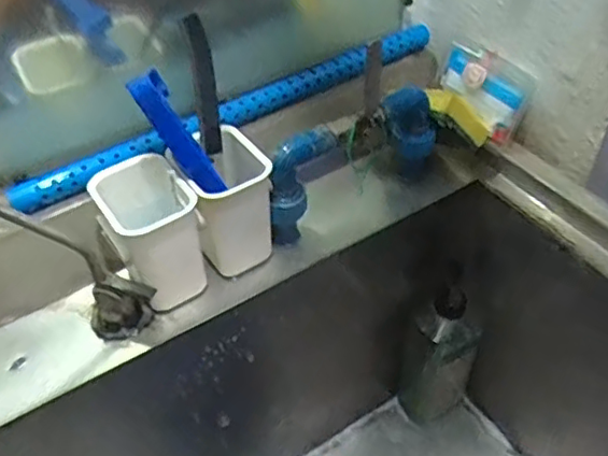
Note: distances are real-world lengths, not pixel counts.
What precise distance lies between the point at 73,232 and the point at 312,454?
1.568ft

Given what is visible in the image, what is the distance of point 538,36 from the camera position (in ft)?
2.111

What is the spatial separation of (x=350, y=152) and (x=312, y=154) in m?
0.041

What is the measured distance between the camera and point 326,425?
910mm

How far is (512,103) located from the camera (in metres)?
0.680

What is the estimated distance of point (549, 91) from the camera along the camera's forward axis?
65.8 centimetres

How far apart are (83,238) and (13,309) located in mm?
88

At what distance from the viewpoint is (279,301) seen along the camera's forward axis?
94.8cm

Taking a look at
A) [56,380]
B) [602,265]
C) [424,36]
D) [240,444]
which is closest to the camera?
[56,380]

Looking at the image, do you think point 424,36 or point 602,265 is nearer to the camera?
point 602,265

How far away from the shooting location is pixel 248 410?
911 mm

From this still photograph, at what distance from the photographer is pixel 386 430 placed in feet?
2.989

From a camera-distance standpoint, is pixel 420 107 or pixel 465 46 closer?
pixel 420 107

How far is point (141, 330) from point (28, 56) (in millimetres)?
317

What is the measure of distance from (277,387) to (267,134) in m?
0.366

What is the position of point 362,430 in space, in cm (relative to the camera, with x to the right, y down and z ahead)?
(8.1, 28.4, 91.2)

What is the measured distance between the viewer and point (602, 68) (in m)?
0.596

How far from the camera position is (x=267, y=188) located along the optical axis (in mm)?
583

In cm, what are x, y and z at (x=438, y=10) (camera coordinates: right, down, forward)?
(14.9, -24.2, 72.4)

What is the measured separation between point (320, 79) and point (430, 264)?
9.81 inches

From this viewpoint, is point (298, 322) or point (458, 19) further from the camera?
point (298, 322)

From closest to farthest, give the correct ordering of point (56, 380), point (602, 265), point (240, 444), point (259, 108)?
point (56, 380) → point (602, 265) → point (259, 108) → point (240, 444)

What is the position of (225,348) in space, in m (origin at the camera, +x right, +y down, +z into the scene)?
(-0.109, 0.167, 0.902)
